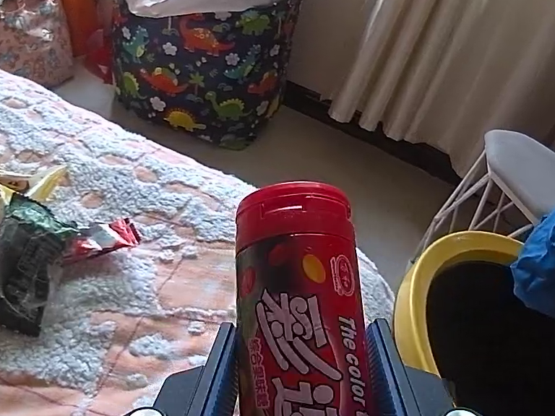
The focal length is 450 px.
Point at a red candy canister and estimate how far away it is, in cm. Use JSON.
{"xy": [303, 352], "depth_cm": 9.4}
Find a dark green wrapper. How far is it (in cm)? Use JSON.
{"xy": [21, 265], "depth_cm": 21.5}
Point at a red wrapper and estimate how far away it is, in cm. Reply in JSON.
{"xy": [108, 240], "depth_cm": 26.2}
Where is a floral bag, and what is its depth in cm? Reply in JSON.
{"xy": [24, 27], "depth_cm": 100.6}
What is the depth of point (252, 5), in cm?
95.8
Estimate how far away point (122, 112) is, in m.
1.24
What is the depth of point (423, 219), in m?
1.33
